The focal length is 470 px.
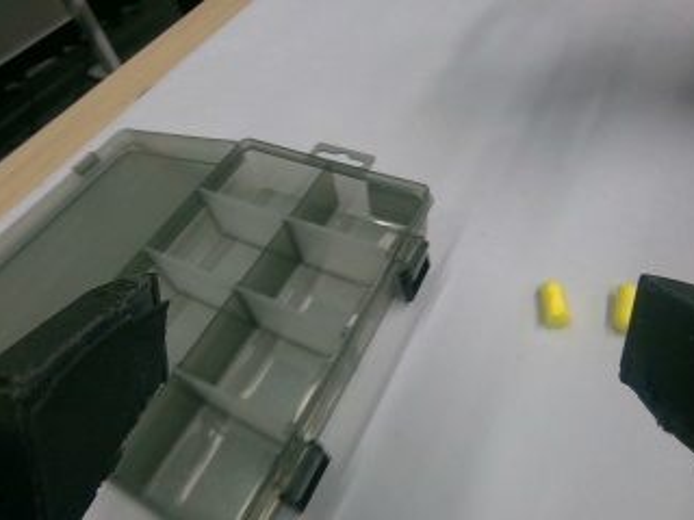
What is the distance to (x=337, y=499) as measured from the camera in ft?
0.70

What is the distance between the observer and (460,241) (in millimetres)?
288

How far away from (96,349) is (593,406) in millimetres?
225

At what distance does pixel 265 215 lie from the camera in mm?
267

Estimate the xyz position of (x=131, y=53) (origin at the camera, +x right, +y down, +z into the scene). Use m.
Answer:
(-0.869, -0.835, 1.895)

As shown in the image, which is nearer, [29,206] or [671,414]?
[671,414]

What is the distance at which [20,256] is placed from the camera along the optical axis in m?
0.32

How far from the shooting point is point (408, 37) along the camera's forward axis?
1.411ft

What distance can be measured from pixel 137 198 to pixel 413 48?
0.27 metres

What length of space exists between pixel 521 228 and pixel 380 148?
0.12 meters

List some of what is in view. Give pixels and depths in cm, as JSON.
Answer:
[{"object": "earplugs", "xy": [554, 304], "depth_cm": 24.4}, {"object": "box", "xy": [261, 315], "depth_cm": 24.8}]

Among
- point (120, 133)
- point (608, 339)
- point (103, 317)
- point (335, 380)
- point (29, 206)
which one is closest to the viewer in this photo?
point (103, 317)

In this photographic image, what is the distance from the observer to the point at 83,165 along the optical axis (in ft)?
1.19

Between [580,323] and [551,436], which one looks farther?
[580,323]

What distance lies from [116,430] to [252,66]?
16.53 inches

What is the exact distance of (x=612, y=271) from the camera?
26.3 cm

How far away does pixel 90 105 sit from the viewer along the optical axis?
1.529ft

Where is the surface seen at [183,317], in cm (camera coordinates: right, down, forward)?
(-9.6, 3.4, 27.7)
